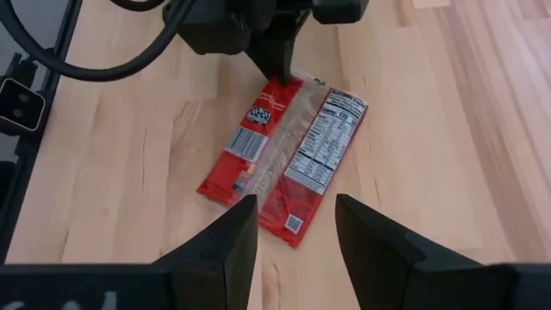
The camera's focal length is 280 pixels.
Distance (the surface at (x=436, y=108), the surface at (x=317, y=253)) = 186 mm
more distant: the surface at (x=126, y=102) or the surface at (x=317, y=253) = the surface at (x=126, y=102)
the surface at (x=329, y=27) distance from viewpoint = 326 mm
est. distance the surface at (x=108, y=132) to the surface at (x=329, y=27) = 275 mm
